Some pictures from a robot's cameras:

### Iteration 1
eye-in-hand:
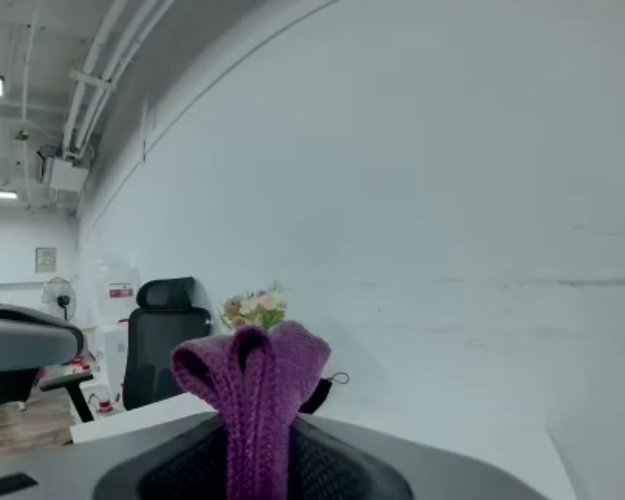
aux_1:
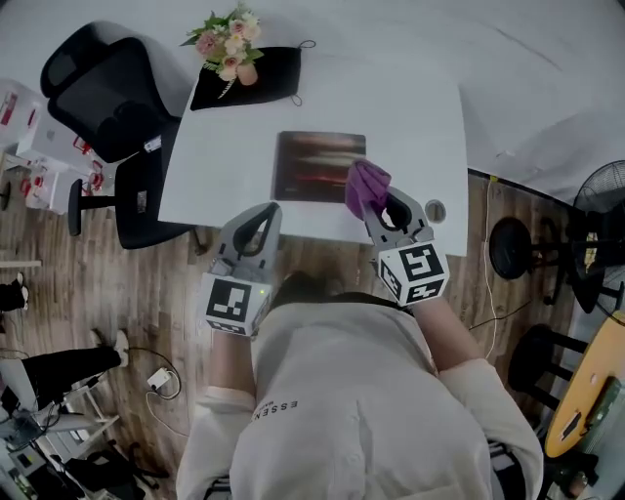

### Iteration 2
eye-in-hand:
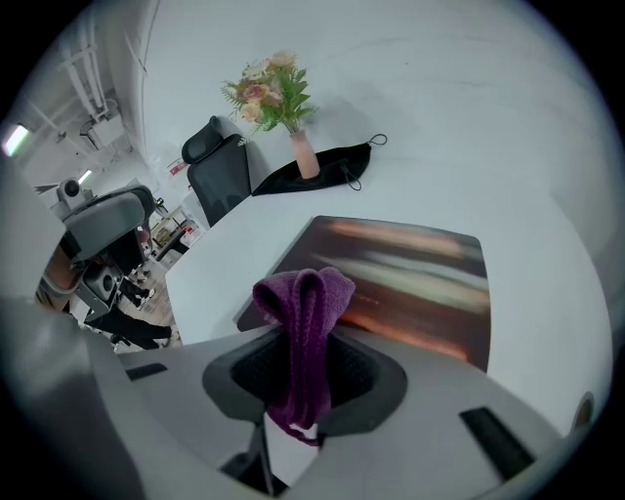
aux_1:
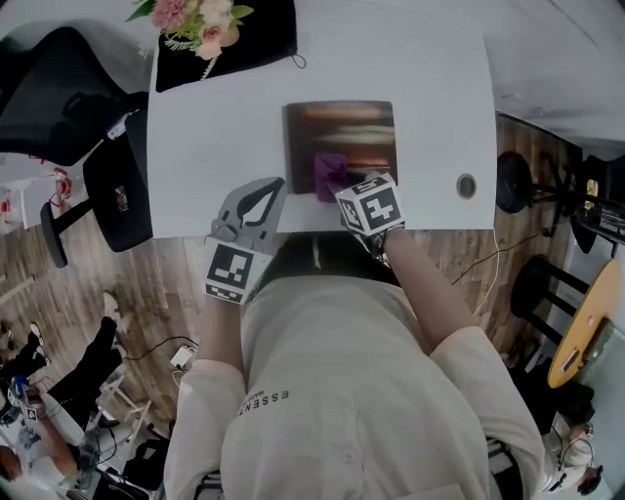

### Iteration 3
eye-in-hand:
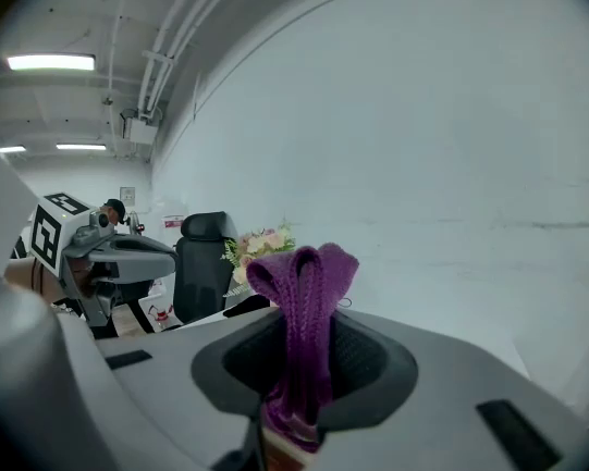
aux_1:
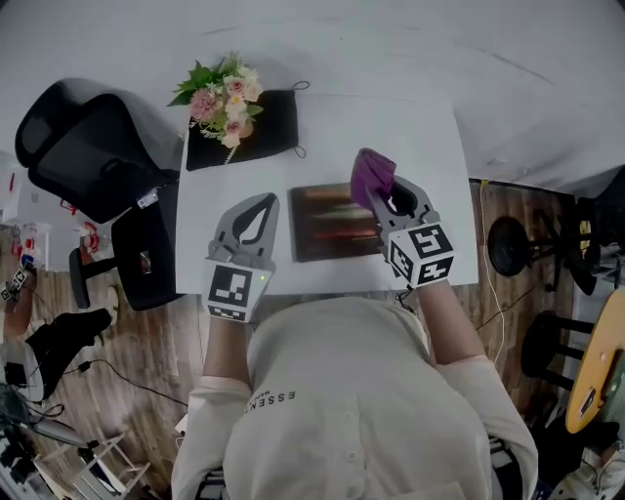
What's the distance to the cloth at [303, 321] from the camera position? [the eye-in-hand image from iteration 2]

Estimated at 0.090 m.

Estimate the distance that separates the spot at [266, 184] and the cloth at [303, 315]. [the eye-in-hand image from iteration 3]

It comes to 0.636 m.

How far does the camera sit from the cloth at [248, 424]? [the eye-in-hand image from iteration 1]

That's 0.074 m.

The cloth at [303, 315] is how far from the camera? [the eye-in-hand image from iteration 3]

About 0.089 m from the camera.

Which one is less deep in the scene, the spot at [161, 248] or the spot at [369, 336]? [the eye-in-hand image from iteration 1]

It's the spot at [369, 336].

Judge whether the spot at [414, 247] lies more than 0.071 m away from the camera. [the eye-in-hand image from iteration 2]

yes

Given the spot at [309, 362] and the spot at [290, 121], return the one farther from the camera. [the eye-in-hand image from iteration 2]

I think the spot at [290, 121].

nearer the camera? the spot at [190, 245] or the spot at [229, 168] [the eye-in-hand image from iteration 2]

The spot at [229, 168] is in front.

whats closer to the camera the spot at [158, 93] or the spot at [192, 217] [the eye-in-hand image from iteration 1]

The nearer one is the spot at [192, 217].

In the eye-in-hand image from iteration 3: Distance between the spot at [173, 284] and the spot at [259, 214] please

Around 1.176 m, point to point.

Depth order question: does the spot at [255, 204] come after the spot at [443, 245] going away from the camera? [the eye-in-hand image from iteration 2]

yes

